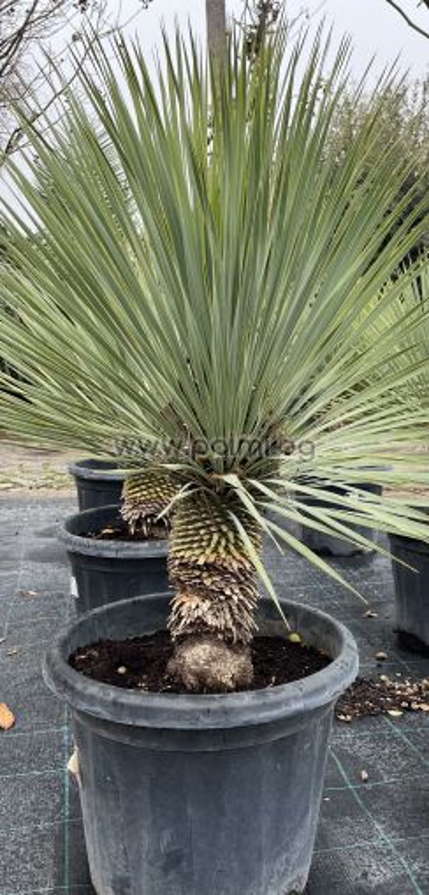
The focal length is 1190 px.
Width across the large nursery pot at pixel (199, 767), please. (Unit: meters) 0.48 m
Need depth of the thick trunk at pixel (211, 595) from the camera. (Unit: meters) 1.88 m
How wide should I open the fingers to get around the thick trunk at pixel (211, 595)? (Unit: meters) 0.13 m
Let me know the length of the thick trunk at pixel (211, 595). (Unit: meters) 0.31 m
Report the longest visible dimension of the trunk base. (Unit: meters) 0.13 m
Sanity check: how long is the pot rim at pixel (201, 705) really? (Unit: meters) 0.46 m
